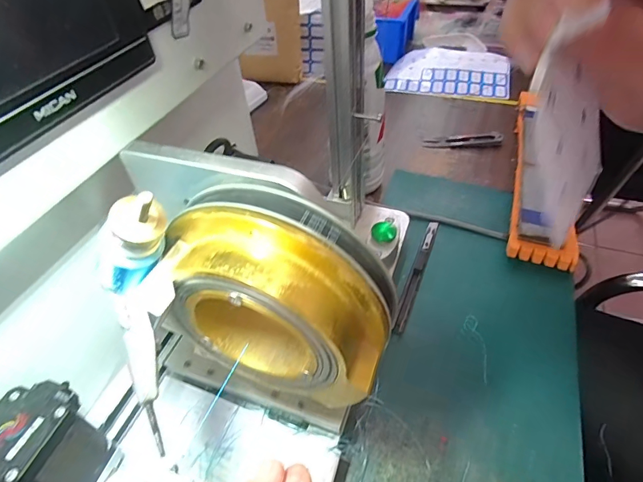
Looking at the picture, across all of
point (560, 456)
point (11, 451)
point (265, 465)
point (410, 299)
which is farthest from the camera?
point (410, 299)

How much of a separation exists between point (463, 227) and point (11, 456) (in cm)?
40.9

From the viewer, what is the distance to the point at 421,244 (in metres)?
0.428

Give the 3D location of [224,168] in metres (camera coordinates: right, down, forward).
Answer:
(-0.044, -0.033, 0.186)

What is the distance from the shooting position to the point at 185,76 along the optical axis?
0.268 meters

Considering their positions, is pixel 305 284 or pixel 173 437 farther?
pixel 173 437

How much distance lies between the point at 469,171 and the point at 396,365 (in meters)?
0.291

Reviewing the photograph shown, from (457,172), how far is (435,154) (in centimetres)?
4.6

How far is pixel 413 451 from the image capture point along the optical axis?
0.953 ft

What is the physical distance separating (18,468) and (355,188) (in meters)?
0.310

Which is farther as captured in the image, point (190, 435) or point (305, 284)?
point (190, 435)

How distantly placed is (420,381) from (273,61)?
587mm

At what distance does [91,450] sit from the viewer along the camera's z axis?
0.238 metres

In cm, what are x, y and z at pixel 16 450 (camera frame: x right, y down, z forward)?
(-15.0, 10.3, 20.0)

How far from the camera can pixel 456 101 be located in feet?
2.081

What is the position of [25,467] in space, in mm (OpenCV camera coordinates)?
(-143, 109, 196)

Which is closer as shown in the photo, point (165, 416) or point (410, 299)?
point (165, 416)

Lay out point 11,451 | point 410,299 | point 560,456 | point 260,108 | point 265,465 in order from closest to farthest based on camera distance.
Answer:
1. point 265,465
2. point 11,451
3. point 560,456
4. point 410,299
5. point 260,108

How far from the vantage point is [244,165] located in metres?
0.186

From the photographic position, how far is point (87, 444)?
9.28 inches

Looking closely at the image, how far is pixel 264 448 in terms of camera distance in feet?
0.881

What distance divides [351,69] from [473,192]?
239mm

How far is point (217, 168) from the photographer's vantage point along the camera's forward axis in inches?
7.32
